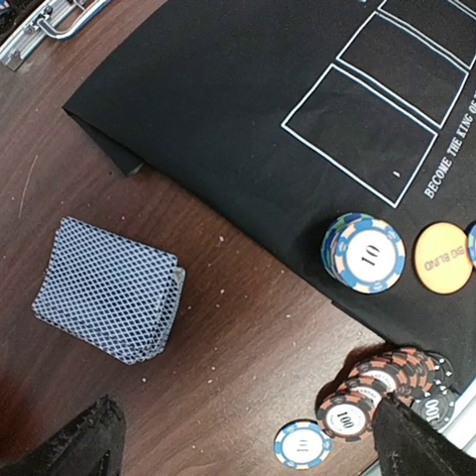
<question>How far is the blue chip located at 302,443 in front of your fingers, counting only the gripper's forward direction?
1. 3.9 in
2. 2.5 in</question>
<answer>2</answer>
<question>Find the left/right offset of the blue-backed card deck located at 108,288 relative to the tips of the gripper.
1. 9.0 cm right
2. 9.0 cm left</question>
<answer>2</answer>
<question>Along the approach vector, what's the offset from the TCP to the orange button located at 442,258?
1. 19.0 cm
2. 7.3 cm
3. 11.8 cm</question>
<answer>3</answer>
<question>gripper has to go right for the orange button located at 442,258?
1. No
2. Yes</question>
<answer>2</answer>
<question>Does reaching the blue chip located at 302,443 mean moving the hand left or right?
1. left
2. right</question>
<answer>2</answer>
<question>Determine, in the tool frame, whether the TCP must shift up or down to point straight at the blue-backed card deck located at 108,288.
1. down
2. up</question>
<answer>1</answer>
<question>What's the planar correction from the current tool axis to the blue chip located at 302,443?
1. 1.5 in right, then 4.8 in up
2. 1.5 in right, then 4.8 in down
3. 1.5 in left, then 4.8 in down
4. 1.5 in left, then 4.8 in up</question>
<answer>2</answer>
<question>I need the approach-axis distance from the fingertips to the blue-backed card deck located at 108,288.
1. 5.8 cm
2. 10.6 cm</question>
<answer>2</answer>
